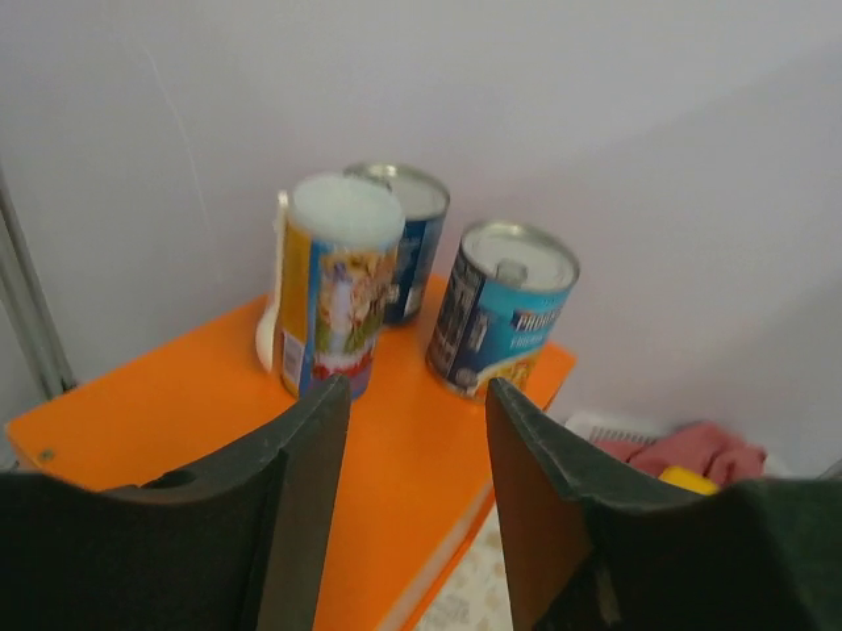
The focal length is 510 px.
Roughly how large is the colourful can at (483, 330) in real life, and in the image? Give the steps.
Physical span ≈ 13.3 cm
Edge pixels: (455, 390), (533, 229)
Span in the image = sqrt((533 - 455)^2 + (390 - 229)^2) = 179 px
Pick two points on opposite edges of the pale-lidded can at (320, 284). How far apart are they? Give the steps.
Physical span ≈ 6.4 cm
Edge pixels: (277, 279), (384, 292)
Span in the image = sqrt((384 - 277)^2 + (292 - 279)^2) = 108 px
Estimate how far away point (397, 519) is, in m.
0.305
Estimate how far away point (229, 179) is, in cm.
52.1
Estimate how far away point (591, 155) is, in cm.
50.2
